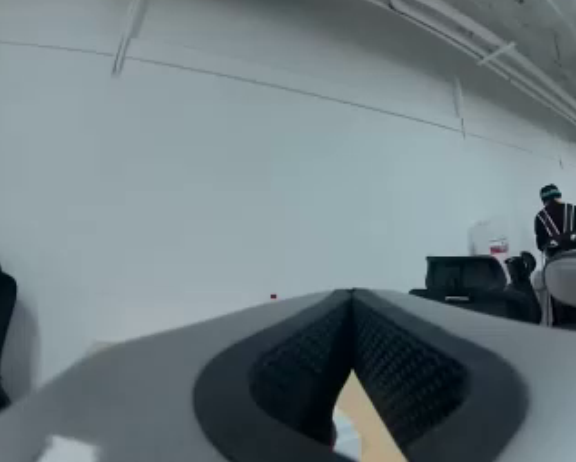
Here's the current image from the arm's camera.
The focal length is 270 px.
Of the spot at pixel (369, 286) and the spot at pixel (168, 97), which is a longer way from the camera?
the spot at pixel (369, 286)
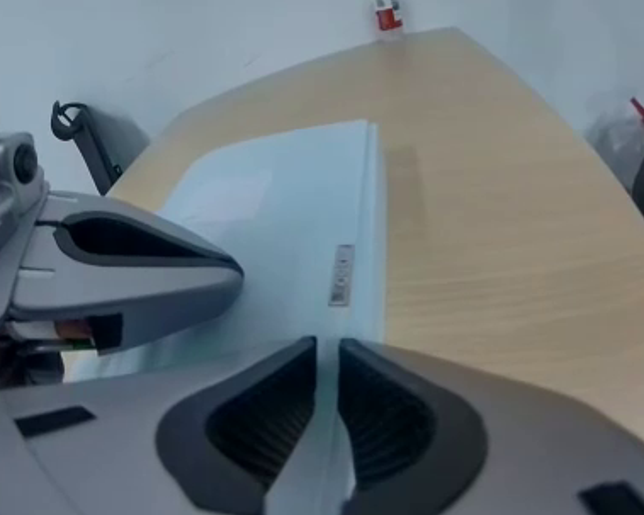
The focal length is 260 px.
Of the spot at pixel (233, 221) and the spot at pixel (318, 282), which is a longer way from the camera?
the spot at pixel (233, 221)
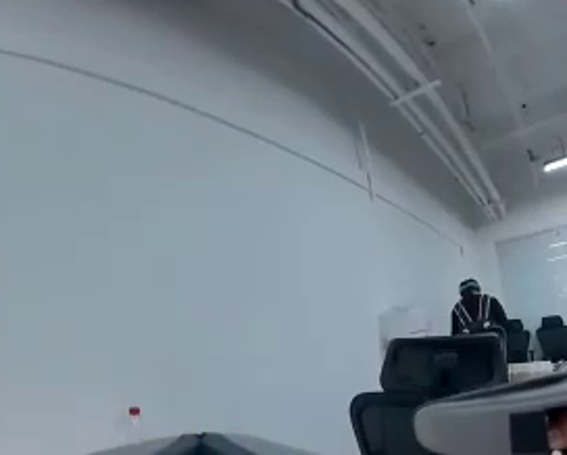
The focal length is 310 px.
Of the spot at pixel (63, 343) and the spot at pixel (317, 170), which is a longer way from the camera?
the spot at pixel (317, 170)
